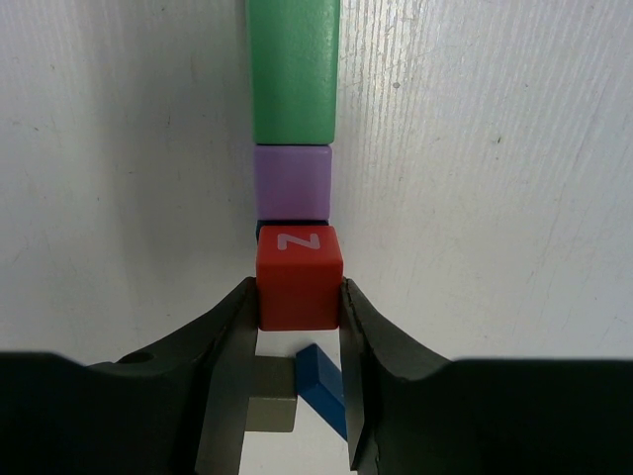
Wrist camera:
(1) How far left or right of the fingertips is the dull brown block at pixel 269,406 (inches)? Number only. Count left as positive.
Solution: 0.7
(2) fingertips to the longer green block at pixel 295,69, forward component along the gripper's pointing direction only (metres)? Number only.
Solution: 0.044
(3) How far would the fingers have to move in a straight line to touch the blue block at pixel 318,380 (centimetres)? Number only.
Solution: 7.6
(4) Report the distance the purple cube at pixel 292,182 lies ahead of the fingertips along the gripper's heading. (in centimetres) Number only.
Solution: 2.9
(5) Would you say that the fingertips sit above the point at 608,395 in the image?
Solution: Yes.
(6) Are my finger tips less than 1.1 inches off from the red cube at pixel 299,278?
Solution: Yes.
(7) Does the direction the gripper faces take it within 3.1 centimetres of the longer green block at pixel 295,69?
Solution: No.
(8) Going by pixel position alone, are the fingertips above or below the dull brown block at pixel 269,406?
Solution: Above.
